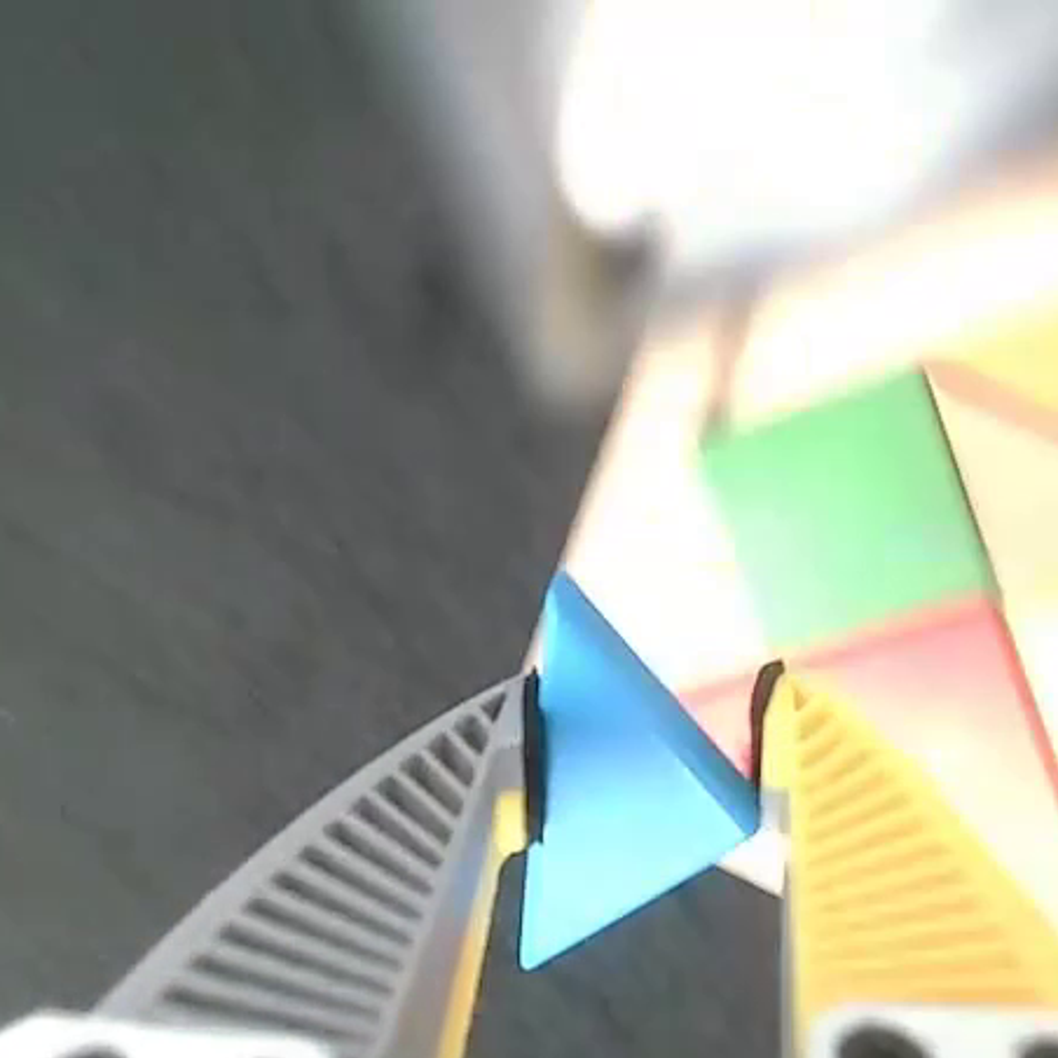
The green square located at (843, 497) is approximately 3.4 cm in width.
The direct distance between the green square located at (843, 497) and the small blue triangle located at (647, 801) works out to 6.2 cm.
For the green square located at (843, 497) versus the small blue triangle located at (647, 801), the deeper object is the green square.
